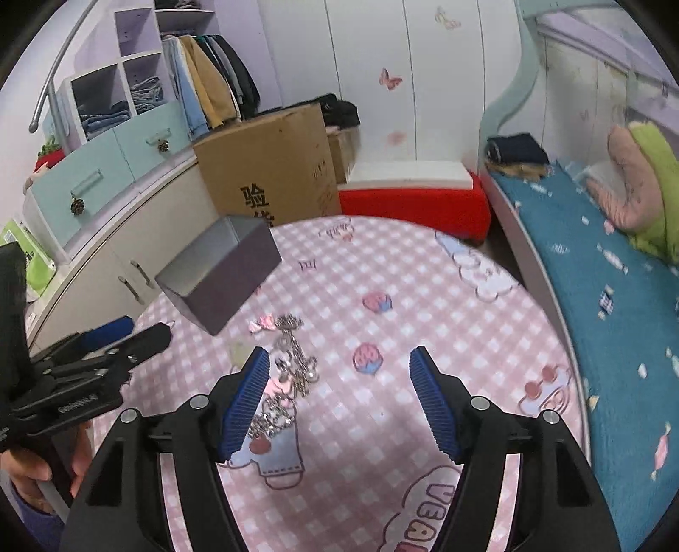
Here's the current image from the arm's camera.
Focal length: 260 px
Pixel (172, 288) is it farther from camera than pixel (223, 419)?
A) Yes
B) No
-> A)
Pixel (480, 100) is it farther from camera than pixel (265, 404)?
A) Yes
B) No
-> A)
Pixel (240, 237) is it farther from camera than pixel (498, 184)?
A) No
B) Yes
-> A)
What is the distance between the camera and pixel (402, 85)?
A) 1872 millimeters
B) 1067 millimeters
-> B)
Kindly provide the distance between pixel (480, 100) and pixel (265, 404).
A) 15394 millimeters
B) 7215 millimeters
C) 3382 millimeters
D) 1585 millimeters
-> D)
